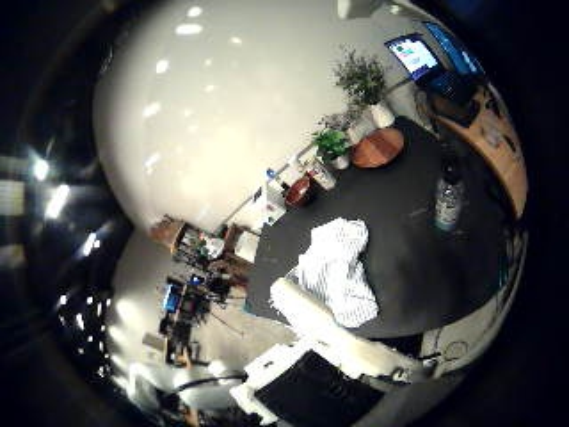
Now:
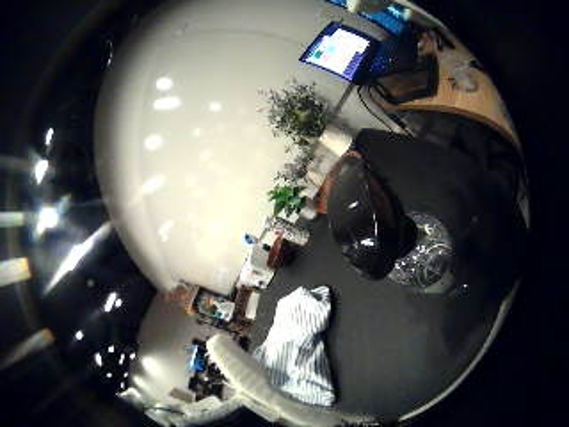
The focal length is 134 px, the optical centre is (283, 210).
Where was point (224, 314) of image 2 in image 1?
[213, 250]
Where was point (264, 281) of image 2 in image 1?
[273, 218]
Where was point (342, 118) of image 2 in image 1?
[389, 99]
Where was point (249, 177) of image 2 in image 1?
[286, 113]
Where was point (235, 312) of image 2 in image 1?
[224, 249]
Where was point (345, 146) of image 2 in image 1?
[388, 122]
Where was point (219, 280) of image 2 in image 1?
[208, 217]
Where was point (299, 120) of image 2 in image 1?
[366, 85]
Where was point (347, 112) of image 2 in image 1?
[395, 97]
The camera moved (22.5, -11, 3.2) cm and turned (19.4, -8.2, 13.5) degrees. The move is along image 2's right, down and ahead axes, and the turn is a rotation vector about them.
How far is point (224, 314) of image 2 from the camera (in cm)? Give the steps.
Same point in image 1: (213, 250)
Lens distortion: too large to triangulate
Depth: about 119.1 cm
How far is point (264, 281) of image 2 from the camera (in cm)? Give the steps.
Same point in image 1: (273, 218)
Lens distortion: too large to triangulate
Depth: about 78.9 cm
